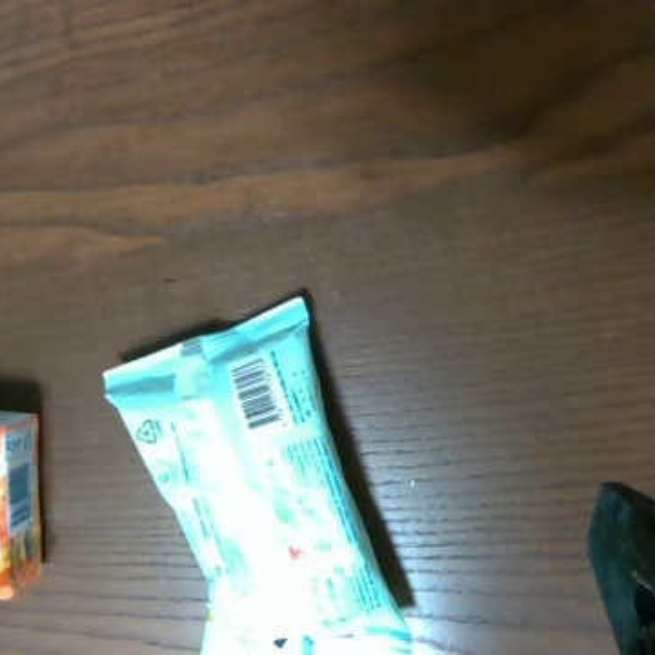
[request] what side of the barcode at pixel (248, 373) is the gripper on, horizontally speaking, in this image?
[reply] Right.
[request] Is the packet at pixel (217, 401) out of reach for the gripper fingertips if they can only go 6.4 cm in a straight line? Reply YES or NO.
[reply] YES.
